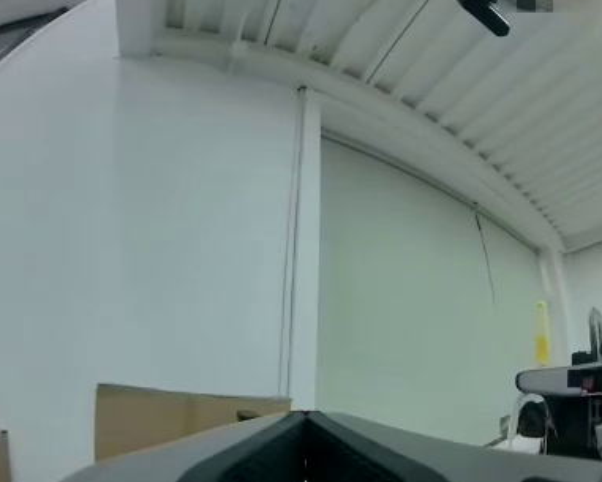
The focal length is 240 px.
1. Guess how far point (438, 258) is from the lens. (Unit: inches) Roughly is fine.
approx. 63in
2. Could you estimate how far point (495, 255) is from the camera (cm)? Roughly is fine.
approx. 204cm
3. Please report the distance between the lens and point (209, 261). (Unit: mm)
approx. 827mm
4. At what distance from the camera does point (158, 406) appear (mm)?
approx. 524mm
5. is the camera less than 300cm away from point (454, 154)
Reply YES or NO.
YES
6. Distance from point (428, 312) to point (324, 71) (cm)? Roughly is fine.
approx. 176cm
